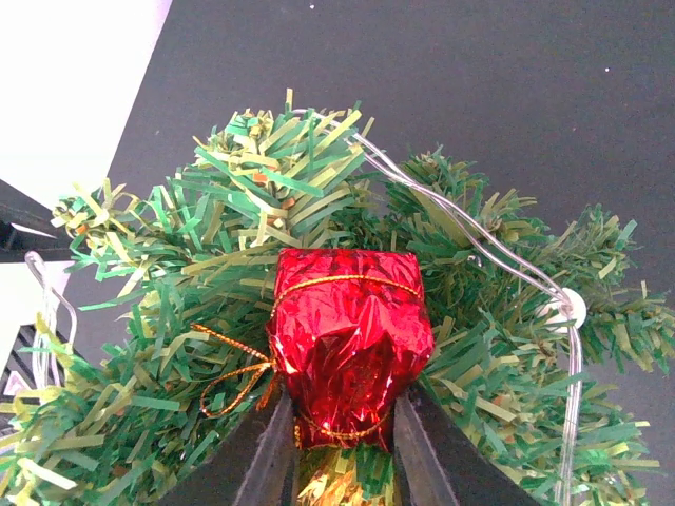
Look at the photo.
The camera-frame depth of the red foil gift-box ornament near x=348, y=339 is 8 cm.
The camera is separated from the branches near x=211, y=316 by 11 cm.
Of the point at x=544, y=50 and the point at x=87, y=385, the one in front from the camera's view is the point at x=87, y=385.
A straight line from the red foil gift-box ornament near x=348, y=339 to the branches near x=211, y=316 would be 5 cm long.
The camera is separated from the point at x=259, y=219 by 11 cm.
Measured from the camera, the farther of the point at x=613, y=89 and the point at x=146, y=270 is the point at x=613, y=89.
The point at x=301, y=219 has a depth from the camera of 11 cm.
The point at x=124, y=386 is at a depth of 10 cm.
